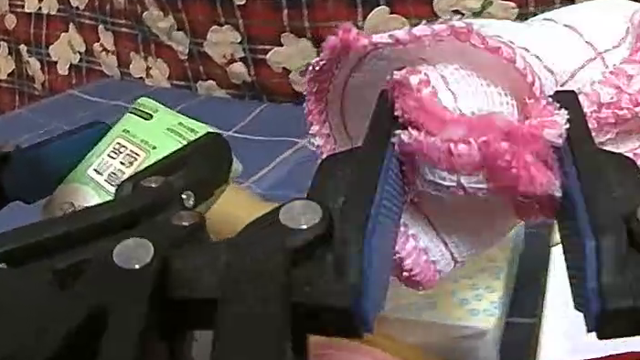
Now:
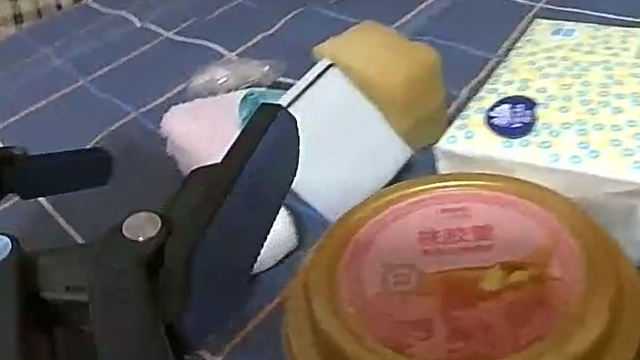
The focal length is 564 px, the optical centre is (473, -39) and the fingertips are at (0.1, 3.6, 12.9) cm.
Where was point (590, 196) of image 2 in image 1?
[430, 340]
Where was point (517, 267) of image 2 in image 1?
out of view
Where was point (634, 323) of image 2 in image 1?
out of view
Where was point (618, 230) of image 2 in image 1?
out of view
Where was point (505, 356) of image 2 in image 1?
out of view
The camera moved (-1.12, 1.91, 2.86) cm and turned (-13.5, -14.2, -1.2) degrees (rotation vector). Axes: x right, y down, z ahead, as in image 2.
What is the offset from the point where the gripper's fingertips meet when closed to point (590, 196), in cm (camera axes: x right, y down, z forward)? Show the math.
Match in image 1: (430, 340)
Lens distortion: too large to triangulate
Estimated depth ~ 19.9 cm
Right of the camera ~ 4.5 cm
Down from the camera ~ 9.0 cm
Offset = (right, down, depth) - fingertips = (4.5, 9.0, 19.9) - (0.1, 3.6, 12.9) = (4.4, 5.4, 7.0) cm
Between the fingers? no
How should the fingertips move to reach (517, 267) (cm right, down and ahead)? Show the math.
Match in image 1: out of view, so can't triangulate
Estimated depth ~ 15.3 cm
Right of the camera ~ 1.4 cm
Down from the camera ~ 9.3 cm
Offset = (right, down, depth) - fingertips = (1.4, 9.3, 15.3) - (0.1, 3.6, 12.9) = (1.3, 5.7, 2.4) cm
Between the fingers? no
